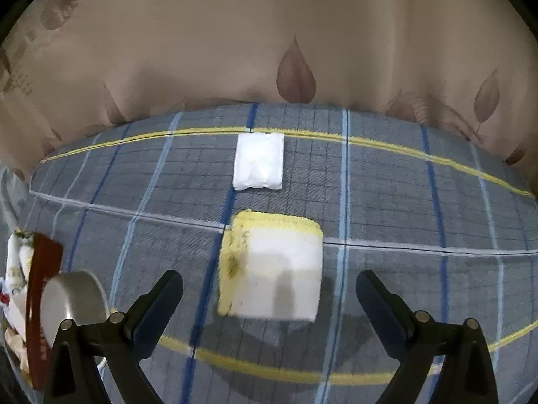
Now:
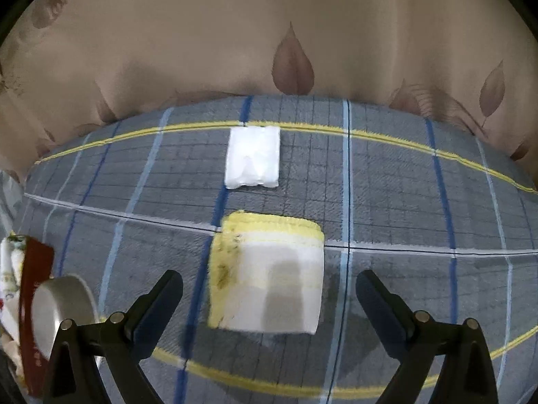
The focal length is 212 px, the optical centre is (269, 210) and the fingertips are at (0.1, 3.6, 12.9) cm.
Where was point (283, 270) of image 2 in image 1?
[286, 264]
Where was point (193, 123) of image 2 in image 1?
[202, 128]
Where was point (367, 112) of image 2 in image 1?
[364, 120]
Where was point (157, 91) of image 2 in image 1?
[165, 96]
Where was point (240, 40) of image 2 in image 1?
[247, 51]
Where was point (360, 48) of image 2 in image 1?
[358, 60]
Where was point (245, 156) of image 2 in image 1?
[252, 161]
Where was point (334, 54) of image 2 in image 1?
[335, 66]
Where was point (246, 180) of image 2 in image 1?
[252, 182]
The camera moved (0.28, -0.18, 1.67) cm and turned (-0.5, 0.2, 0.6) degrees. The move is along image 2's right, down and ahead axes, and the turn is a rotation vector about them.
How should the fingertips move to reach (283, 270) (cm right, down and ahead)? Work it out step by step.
In image 1: (286, 264)
Lens distortion: small
Without the rotation = (286, 264) rotated by (0.5, -0.2, -0.6) degrees = (286, 262)
Shift in y = 262 - 270 = -8 px, too small to triangulate
Depth: about 12.0 cm
Right of the camera = (x - centre x) * depth / focal length = (283 - 269) * 12.0 / 212 = 0.8 cm
Down from the camera = (y - centre y) * depth / focal length = (270 - 210) * 12.0 / 212 = 3.4 cm
Offset = (right, down, depth) - fingertips = (0.8, 3.4, 12.0) - (0.1, 3.6, 12.9) = (0.7, -0.2, -0.9) cm
Would the fingertips close on that exact spot? yes
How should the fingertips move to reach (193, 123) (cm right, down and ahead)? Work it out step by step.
In image 1: (202, 128)
Lens distortion: too large to triangulate
Depth: about 21.0 cm
Right of the camera: about -8.5 cm
Down from the camera: about -9.7 cm
Offset = (right, down, depth) - fingertips = (-8.5, -9.7, 21.0) - (0.1, 3.6, 12.9) = (-8.6, -13.3, 8.1) cm
Would the fingertips close on that exact spot? no
